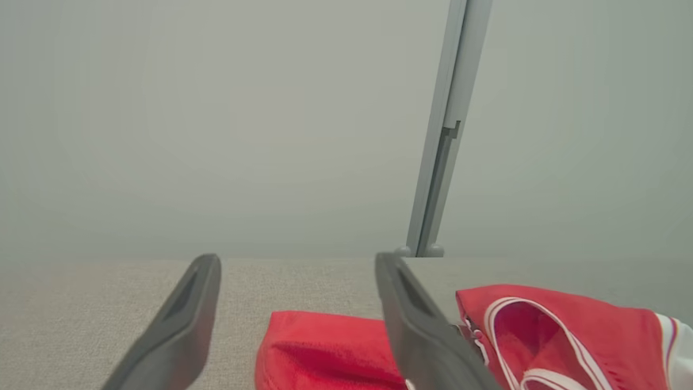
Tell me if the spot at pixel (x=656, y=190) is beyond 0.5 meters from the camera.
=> yes
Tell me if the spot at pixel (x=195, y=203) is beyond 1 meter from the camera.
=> no
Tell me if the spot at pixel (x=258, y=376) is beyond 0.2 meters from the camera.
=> yes
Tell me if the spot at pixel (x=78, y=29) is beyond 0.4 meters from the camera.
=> yes
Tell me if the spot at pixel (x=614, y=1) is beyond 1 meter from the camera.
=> no
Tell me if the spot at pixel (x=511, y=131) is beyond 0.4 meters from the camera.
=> yes
